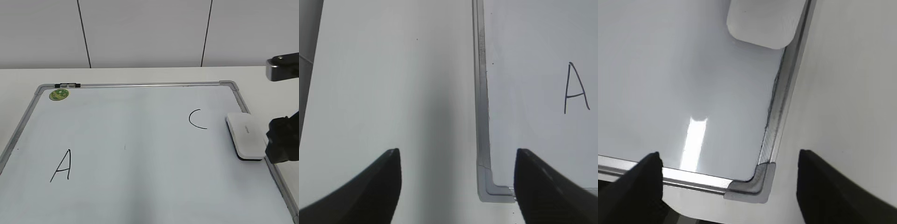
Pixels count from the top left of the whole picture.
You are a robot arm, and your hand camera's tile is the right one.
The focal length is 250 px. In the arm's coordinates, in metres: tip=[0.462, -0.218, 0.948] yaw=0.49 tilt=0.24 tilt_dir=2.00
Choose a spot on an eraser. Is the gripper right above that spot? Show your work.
Eraser: pixel (764, 23)
Where the gripper would land: (725, 114)
Gap right in the image ≈ 0.036 m
Gap up in the image ≈ 0.087 m
Image right, in the arm's axes = (cos(yaw), sin(yaw)) = (cos(0.49), sin(0.49)) = (0.882, 0.471)
Image up, in the arm's axes = (-sin(yaw), cos(yaw)) = (-0.471, 0.882)
Move = gap right · image right + gap up · image up = 0.036 · (0.882, 0.471) + 0.087 · (-0.471, 0.882) = (-0.009, 0.094) m
Goal = tip + move = (0.462, -0.218) + (-0.009, 0.094) = (0.453, -0.124) m
Distance to move = √((-0.009)² + 0.094²) = 0.094 m
Lined up (within 0.02 m)? 0.094 ≥ 0.02, so no
